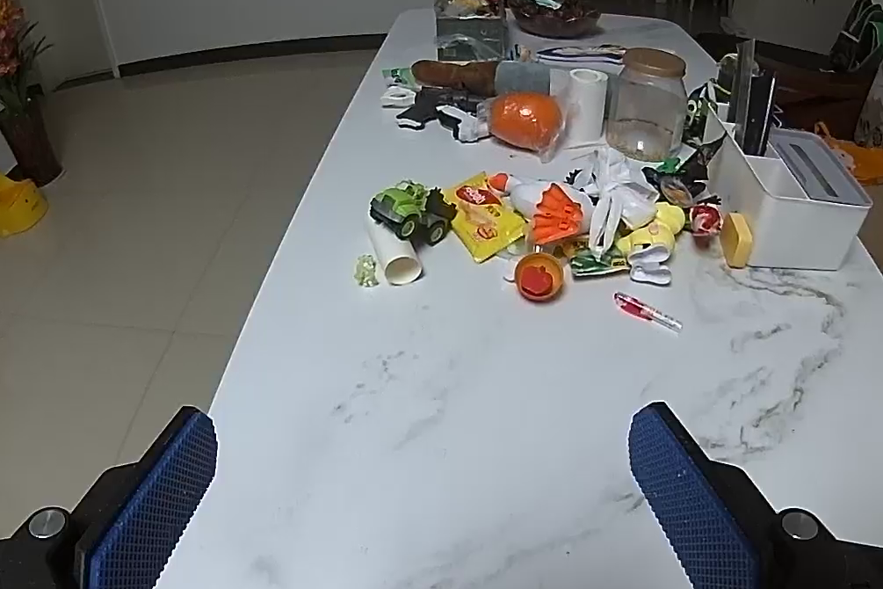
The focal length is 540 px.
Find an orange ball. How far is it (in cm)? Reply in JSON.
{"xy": [525, 119], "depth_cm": 72.8}
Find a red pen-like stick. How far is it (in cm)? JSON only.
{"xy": [647, 310], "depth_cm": 52.3}
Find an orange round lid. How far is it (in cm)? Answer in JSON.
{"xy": [541, 278], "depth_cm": 53.2}
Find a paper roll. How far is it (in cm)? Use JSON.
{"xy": [585, 98], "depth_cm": 74.5}
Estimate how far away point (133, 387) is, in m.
1.363
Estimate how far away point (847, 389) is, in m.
0.420
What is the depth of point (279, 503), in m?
0.390
